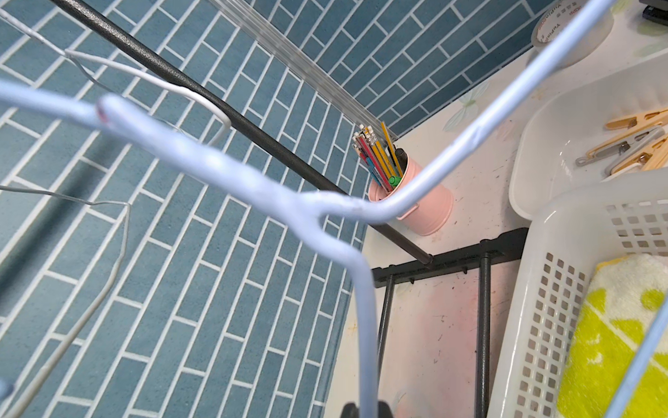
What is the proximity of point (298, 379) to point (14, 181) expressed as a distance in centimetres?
48.8

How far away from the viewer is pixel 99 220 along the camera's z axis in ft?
1.59

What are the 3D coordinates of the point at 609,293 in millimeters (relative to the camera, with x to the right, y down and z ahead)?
(225, 64, 227)

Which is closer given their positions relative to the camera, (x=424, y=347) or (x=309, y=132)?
(x=424, y=347)

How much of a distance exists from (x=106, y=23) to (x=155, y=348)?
38.2cm

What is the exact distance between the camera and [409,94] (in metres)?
0.76

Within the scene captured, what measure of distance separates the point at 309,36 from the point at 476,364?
68.9 cm

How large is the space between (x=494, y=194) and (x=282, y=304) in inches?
16.09

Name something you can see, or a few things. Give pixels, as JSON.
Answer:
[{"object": "tape roll", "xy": [570, 24]}]

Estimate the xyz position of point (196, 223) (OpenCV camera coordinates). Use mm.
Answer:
(-228, 25, 552)

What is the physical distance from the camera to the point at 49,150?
484mm

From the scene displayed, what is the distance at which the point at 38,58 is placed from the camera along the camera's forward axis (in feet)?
1.68

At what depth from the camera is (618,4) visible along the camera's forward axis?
427 mm

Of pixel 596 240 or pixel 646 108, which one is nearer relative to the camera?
pixel 596 240

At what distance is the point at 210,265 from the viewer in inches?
21.34

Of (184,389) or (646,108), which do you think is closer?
(646,108)

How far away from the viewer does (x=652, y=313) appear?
197mm

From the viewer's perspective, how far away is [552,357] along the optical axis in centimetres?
23.5
